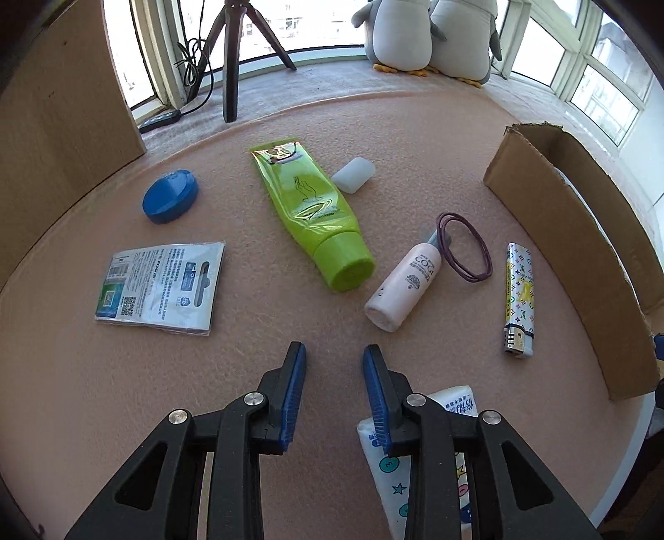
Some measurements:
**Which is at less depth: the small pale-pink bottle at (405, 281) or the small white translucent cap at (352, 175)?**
The small pale-pink bottle sits closer.

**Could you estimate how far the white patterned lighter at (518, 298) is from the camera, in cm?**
That's 13.3 centimeters.

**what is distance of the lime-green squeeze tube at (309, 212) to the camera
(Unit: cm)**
About 14.6 centimeters from the camera.

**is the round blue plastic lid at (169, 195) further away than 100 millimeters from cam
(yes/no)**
yes

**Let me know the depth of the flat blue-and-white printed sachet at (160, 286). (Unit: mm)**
I'd estimate 132 millimeters.

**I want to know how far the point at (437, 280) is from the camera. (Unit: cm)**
14.8 centimeters or so.

